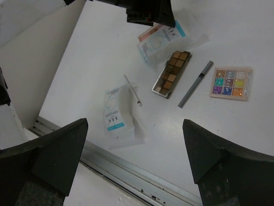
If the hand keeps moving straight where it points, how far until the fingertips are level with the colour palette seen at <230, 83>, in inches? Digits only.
7.0
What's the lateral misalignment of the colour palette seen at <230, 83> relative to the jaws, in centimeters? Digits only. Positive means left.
-19.4
